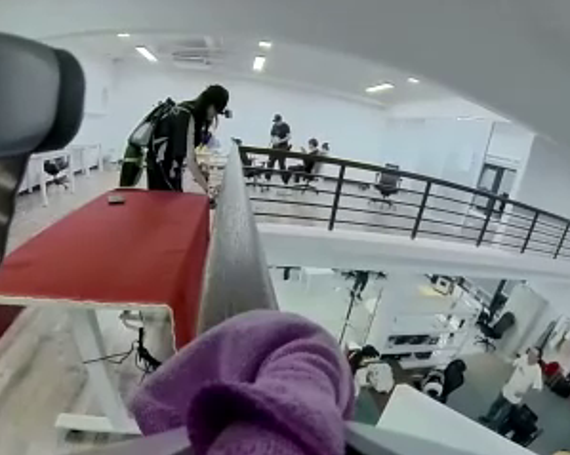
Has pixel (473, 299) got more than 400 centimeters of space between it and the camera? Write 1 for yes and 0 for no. 1
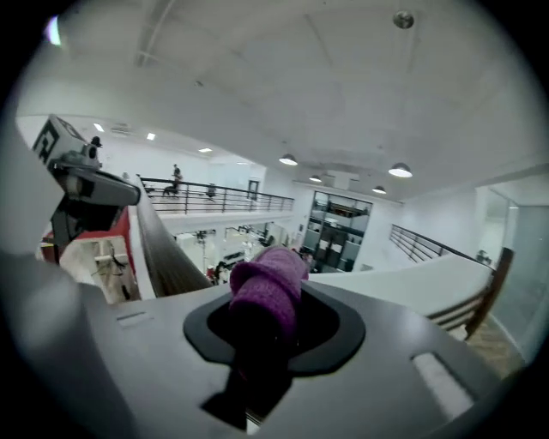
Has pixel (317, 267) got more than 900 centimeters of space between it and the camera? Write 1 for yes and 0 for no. 0
